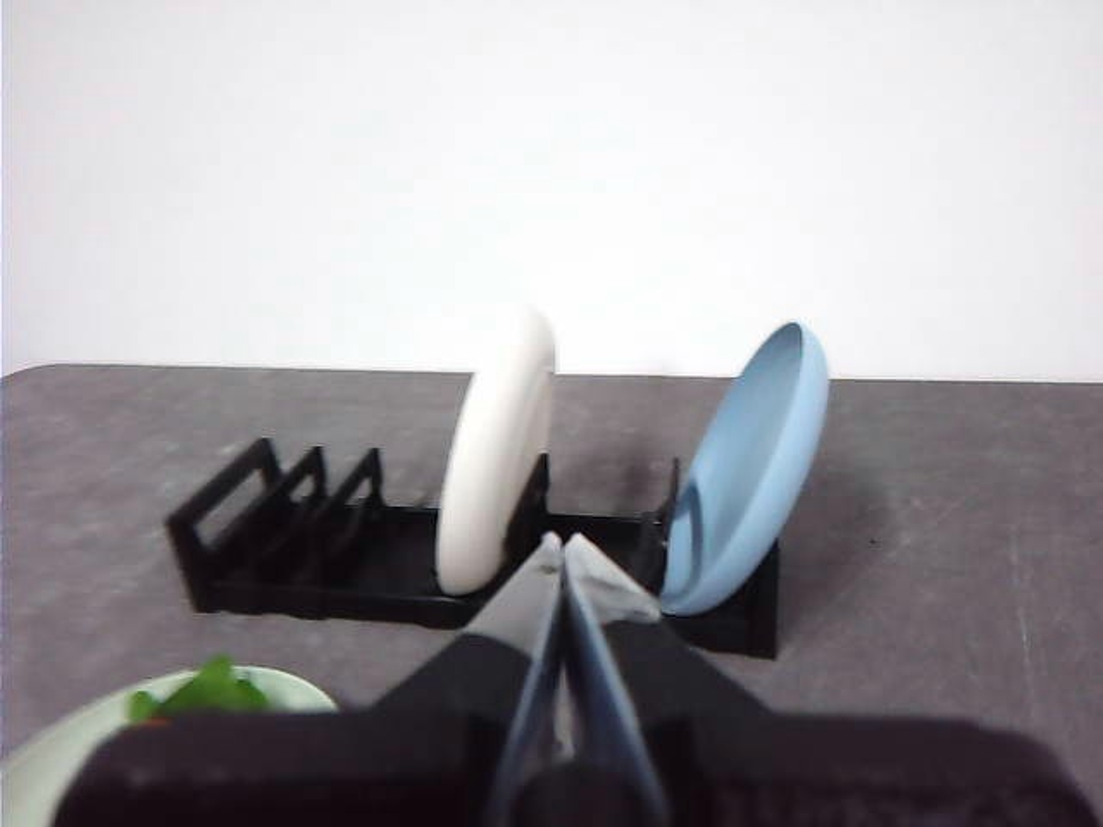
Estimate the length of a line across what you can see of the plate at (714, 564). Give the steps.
Physical span ≈ 17.3 cm
Edges: (684, 614), (810, 331)
Apparent span = √((810 - 684)² + (614 - 331)²) = 310 px
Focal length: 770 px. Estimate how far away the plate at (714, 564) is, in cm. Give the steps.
Depth = focal length · physical span / apparent span = 770 · 17.3 / 310 = 43.0 cm
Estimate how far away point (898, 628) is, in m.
0.481
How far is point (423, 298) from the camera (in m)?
0.843
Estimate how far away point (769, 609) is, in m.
0.464
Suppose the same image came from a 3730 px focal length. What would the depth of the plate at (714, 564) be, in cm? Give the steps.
Depth = focal length · physical span / apparent span = 3730 · 17.3 / 310 = 208.2 cm
